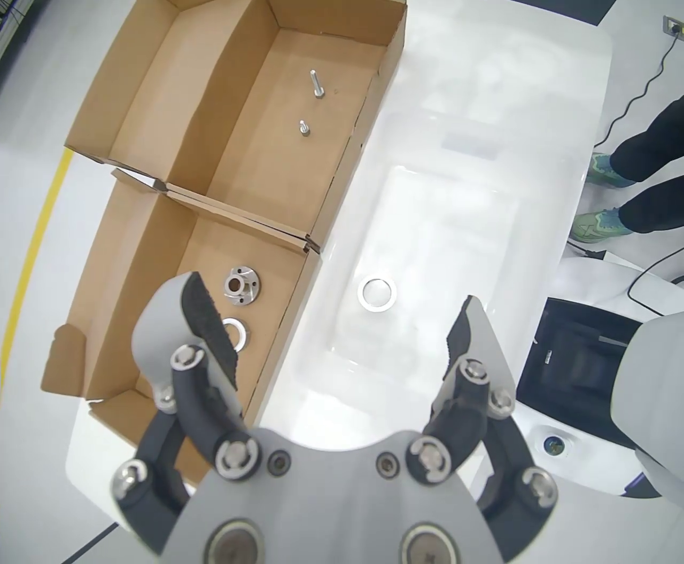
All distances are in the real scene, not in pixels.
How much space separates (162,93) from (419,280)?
483 mm

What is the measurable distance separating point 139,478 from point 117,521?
1.876 feet

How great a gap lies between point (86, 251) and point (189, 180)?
1.495m

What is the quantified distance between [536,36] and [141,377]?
2.557 ft

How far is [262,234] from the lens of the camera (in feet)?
1.047

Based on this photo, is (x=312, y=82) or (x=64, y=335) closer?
(x=312, y=82)

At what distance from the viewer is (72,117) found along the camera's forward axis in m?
1.412

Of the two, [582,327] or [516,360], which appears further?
[582,327]

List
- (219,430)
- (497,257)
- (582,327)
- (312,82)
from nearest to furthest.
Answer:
(219,430) < (497,257) < (312,82) < (582,327)

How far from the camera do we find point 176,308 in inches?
3.42

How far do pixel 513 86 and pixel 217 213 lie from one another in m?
0.427

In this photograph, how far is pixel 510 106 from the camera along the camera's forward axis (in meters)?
0.322

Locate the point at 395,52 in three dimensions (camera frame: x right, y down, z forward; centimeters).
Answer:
(8.2, -30.8, 32.1)

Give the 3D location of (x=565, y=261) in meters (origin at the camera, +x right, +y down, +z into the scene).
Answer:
(0.631, -0.066, 0.666)

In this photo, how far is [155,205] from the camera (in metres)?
0.334

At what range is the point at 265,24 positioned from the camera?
0.361 m

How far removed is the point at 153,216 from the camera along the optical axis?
33.6 centimetres

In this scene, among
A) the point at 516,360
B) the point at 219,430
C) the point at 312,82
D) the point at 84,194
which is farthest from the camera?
the point at 84,194

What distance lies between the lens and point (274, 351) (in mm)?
314

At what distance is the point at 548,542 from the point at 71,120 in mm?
3095

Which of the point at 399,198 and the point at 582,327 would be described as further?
the point at 582,327

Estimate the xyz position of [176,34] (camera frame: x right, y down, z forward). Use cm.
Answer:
(-26.6, -42.5, 39.5)

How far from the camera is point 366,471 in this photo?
58 millimetres
